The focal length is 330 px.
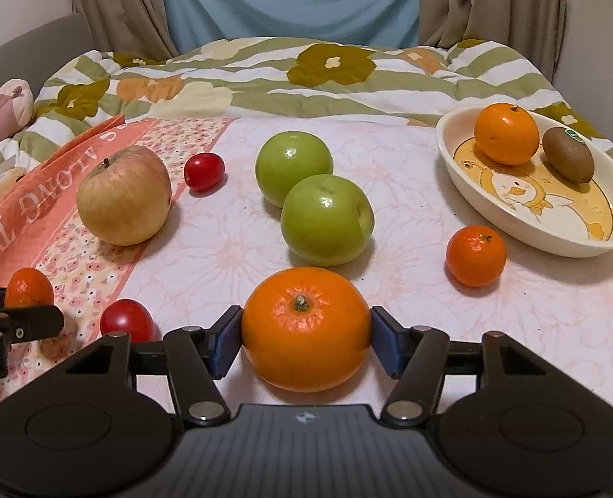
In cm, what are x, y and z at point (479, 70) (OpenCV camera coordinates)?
(57.4, -58.1, 89.2)

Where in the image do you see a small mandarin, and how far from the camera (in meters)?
(476, 255), 0.172 meters

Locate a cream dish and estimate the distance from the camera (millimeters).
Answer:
[525,235], 183 millimeters

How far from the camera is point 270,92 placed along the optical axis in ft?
2.685

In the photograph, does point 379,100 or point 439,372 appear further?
point 379,100

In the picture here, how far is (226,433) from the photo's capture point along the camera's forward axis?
0.170ft

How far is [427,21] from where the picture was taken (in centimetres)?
104.2

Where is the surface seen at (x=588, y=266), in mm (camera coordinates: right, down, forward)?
(208, 16, 184)

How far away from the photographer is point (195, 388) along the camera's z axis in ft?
0.221

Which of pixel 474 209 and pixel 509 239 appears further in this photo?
pixel 474 209

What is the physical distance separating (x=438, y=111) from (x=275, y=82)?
0.450m

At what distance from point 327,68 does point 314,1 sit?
2.128ft

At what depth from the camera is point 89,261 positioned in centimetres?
22.1

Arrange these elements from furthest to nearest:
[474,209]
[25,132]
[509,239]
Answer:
1. [25,132]
2. [474,209]
3. [509,239]

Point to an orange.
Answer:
(306,328)

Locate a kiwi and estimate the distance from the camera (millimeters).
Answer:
[568, 155], 225 millimeters

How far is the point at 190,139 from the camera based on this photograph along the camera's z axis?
335 mm

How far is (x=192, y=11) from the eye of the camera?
1.234 metres

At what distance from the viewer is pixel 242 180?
27.5 centimetres

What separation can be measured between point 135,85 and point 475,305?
1107 mm

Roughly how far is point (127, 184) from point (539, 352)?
26.7 cm
